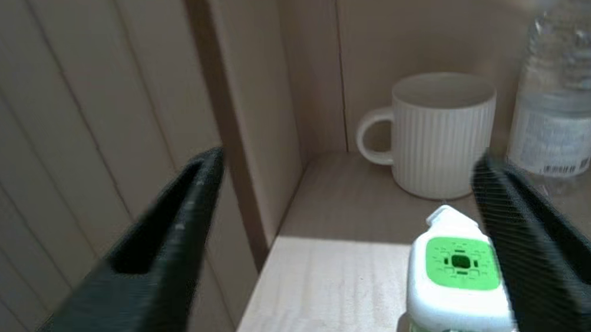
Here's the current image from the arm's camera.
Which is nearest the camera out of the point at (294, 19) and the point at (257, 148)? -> The point at (257, 148)
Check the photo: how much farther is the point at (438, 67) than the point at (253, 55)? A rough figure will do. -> About 0.08 meters
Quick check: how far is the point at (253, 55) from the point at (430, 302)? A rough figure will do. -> About 0.22 meters
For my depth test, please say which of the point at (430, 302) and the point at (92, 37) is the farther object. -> The point at (92, 37)
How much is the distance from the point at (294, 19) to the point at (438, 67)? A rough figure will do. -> About 0.15 meters
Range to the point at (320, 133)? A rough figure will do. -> About 0.45 meters
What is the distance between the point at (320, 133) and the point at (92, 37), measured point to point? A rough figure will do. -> About 0.32 meters
